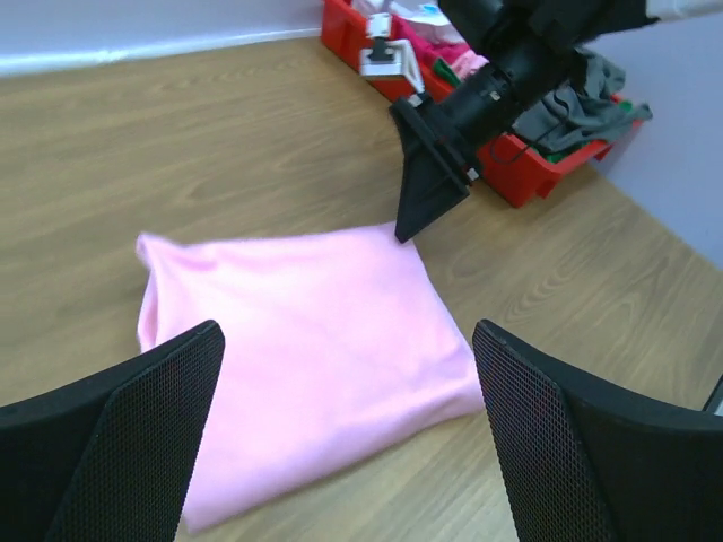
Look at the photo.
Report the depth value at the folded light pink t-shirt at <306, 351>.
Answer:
0.334 metres
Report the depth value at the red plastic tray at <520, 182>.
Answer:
0.531 metres
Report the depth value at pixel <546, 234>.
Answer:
0.544 metres
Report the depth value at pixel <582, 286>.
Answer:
0.505 metres
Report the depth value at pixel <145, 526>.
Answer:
0.097 metres
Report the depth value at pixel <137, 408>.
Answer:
0.093 metres
